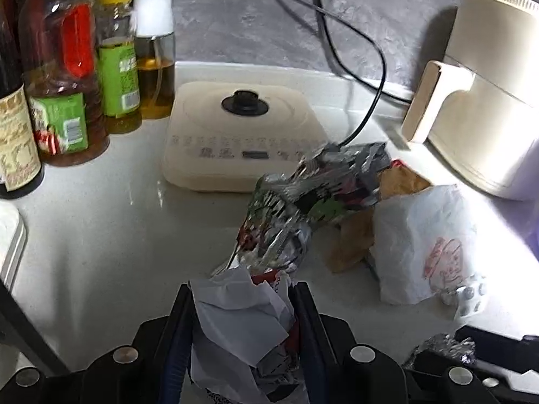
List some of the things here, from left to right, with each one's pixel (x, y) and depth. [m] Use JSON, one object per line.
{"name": "white induction cooker", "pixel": [222, 136], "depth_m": 0.328}
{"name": "crumpled silver foil wrapper", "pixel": [283, 258], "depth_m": 0.214}
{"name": "white plastic bag", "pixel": [425, 247], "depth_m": 0.211}

